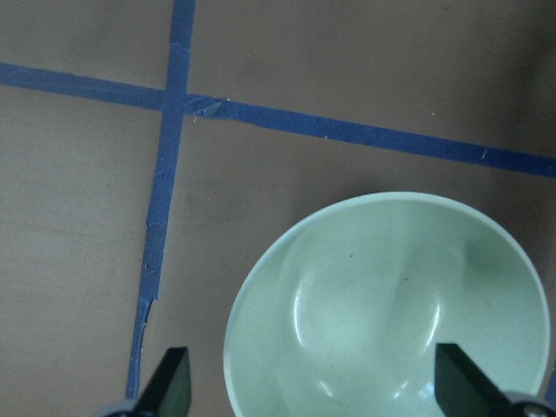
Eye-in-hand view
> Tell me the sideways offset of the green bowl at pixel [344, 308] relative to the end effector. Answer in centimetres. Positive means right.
+2.3
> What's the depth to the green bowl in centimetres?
21.6
